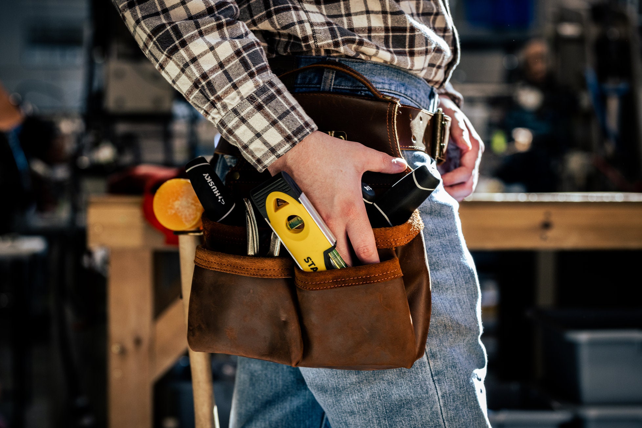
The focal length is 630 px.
Please give distance of the brass belt buckle at pixel x=440, y=136 from the leather tool pouch at pixel x=328, y=296. In inches, please.

10.5 inches or so.

I need the actual distance from point x=379, y=63 to point x=392, y=5, not the on-screen one. In inches, please.

That's roughly 2.7 inches.

Farther one, the leather tool pouch at pixel x=328, y=296 or the brass belt buckle at pixel x=440, y=136?

The brass belt buckle, I'd say.

